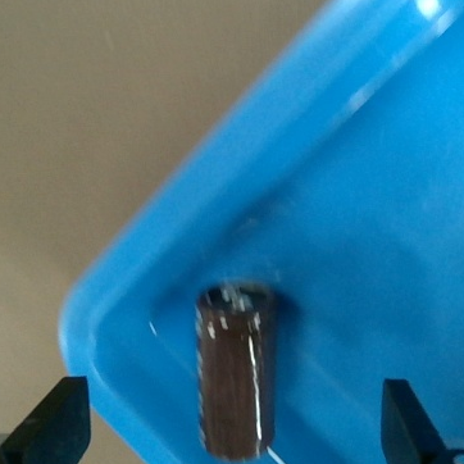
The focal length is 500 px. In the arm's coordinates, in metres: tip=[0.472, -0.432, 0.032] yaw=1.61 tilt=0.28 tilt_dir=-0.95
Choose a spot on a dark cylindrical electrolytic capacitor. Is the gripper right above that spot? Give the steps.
Dark cylindrical electrolytic capacitor: at (233, 373)
Where the gripper would land: (236, 403)
Gap right in the image ≈ -0.001 m
Gap up in the image ≈ 0.011 m
Image right, in the arm's axes = (cos(yaw), sin(yaw)) = (cos(1.61), sin(1.61)) = (-0.039, 0.999)
Image up, in the arm's axes = (-sin(yaw), cos(yaw)) = (-0.999, -0.039)
Move = gap right × image right + gap up × image up = -0.001 × (-0.039, 0.999) + 0.011 × (-0.999, -0.039) = (-0.011, -0.001) m
New position = tip + move = (0.472, -0.432) + (-0.011, -0.001) = (0.461, -0.433) m
Distance to move = √((-0.011)² + (-0.001)²) = 0.011 m
Lined up (within 0.02 m)? 0.011 < 0.02, so yes
